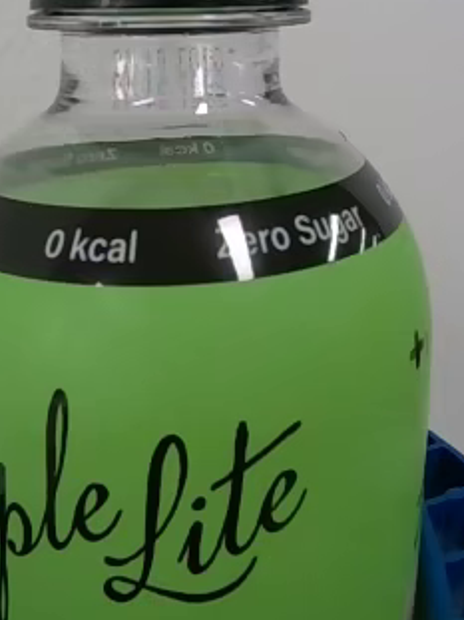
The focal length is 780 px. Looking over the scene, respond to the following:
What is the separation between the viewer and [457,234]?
0.309 meters

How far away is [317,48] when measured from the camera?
25.6 cm

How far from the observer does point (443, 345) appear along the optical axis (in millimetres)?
324

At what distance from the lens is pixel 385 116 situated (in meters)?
0.276

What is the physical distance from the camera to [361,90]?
268mm

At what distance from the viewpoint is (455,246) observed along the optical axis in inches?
12.22
